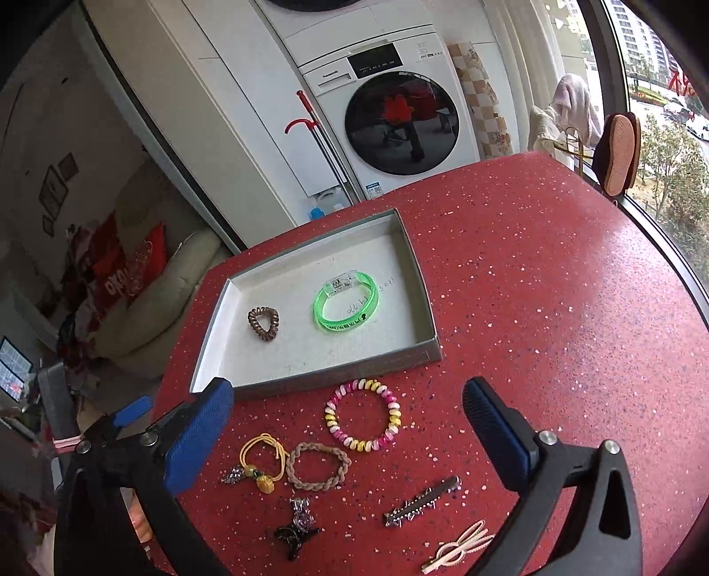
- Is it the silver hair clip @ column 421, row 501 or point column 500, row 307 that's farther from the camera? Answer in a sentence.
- Point column 500, row 307 is further away.
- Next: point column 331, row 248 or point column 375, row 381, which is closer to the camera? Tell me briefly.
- point column 375, row 381
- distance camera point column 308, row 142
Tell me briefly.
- Estimated at 42.6 inches.
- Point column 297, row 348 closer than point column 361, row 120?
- yep
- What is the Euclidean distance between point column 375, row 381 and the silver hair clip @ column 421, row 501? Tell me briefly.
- Straight line: 4.6 inches.
